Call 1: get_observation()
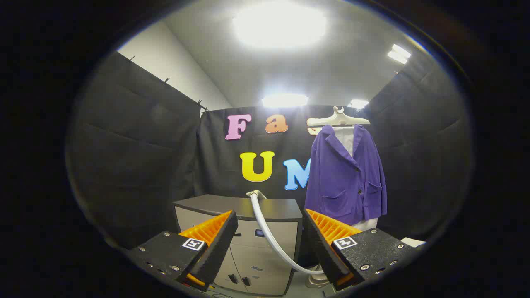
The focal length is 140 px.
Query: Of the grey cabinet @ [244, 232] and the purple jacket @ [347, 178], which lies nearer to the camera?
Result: The grey cabinet.
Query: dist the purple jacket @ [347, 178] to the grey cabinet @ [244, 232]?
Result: 51.2 centimeters.
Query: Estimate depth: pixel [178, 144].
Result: 97.0 centimeters.
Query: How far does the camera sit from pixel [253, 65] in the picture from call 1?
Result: 176.6 centimeters.
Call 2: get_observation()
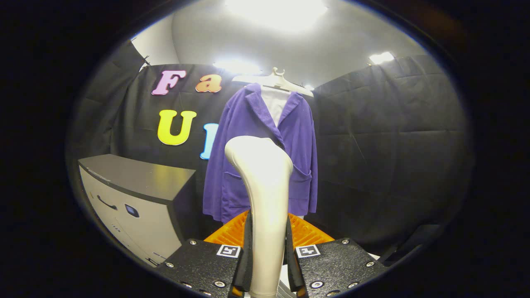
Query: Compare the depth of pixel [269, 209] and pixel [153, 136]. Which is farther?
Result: Pixel [153, 136].
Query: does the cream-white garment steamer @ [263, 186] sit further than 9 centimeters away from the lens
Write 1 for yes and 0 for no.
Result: 1
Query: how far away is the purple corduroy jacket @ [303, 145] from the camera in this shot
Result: 51.2 centimeters.
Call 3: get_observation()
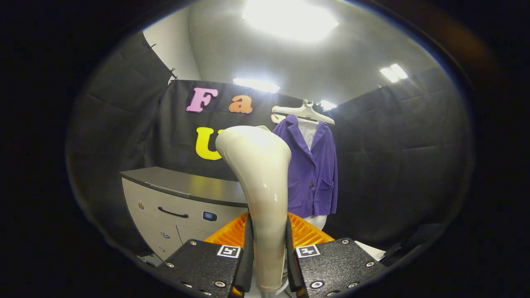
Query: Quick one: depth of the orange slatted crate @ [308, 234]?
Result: 8.9 centimeters.
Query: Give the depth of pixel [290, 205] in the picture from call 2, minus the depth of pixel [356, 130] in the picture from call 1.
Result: -12.1 centimeters.
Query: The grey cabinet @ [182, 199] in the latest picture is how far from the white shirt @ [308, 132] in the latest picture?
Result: 66.7 centimeters.
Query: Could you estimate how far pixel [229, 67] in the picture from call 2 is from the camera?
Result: 102.8 centimeters.
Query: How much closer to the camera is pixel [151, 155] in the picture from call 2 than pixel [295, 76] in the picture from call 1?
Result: 144.6 centimeters.
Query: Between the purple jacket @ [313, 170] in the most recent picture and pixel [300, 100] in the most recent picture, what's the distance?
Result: 121.4 centimeters.
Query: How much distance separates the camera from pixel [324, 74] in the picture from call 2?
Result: 229.6 centimeters.
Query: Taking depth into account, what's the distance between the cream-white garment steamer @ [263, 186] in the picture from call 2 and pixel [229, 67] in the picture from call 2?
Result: 139.9 centimeters.
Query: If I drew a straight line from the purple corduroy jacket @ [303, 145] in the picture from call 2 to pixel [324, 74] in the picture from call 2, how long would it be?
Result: 288.3 centimeters.
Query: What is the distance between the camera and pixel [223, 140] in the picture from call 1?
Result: 125.9 centimeters.
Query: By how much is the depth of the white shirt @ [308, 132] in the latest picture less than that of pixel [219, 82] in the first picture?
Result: 140.6 centimeters.
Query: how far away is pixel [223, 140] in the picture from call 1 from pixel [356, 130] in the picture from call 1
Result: 111.5 centimeters.
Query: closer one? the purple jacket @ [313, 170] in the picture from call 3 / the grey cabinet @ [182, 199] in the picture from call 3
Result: The grey cabinet.
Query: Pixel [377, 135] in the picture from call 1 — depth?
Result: 94.8 centimeters.
